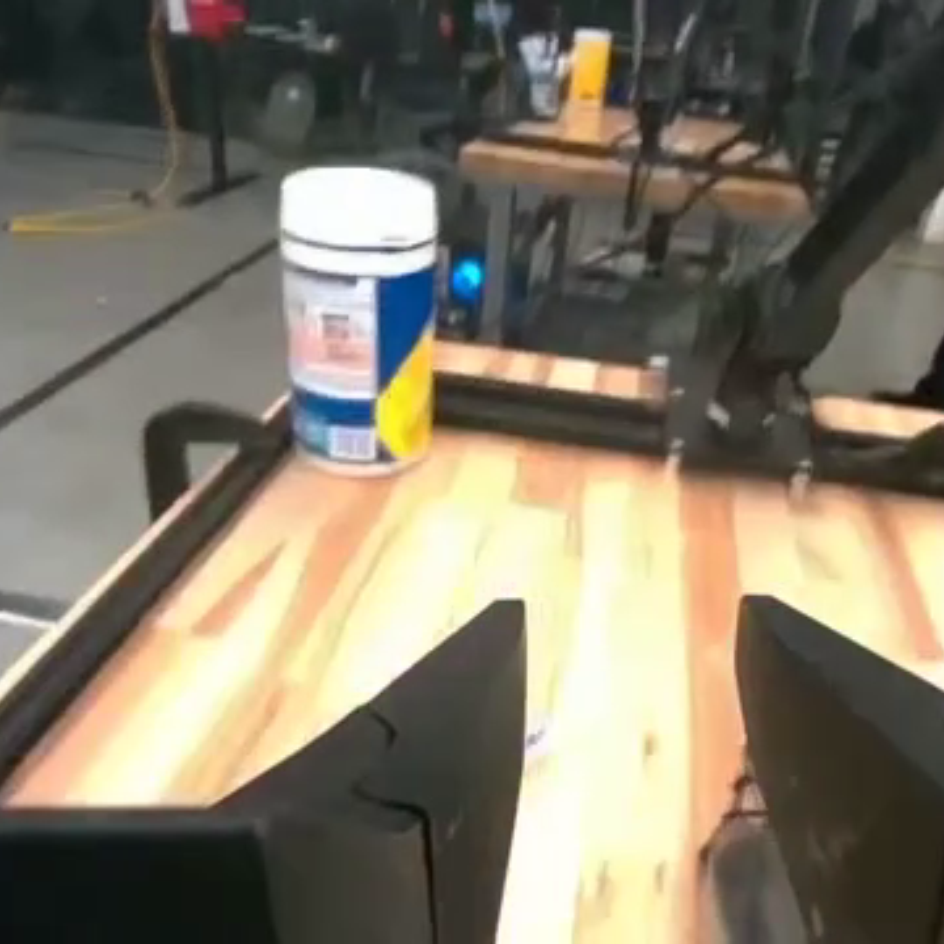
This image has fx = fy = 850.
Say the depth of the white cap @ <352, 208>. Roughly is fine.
Looking through the camera, the white cap @ <352, 208> is about 57 cm away.
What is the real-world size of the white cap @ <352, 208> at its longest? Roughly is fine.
The physical length of the white cap @ <352, 208> comes to roughly 10 cm.
